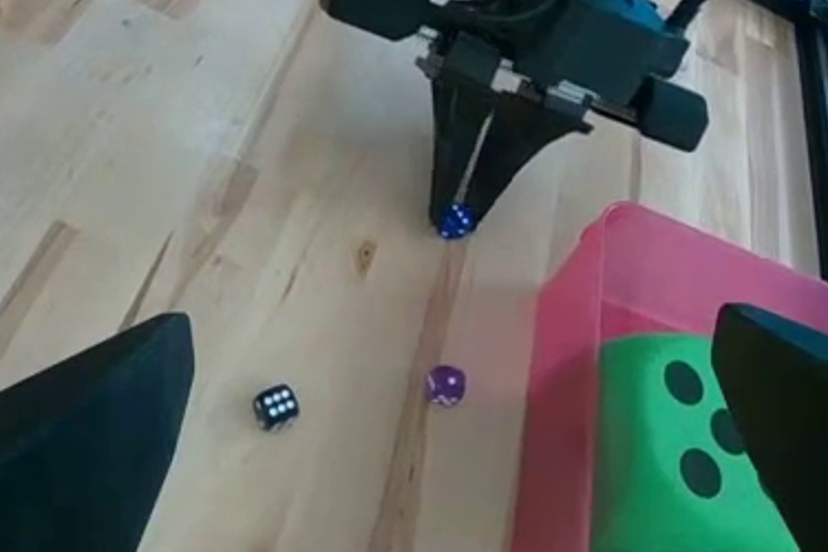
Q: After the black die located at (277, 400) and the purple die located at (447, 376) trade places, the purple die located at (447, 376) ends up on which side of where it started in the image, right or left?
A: Left.
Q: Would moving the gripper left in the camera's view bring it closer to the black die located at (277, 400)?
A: Yes.
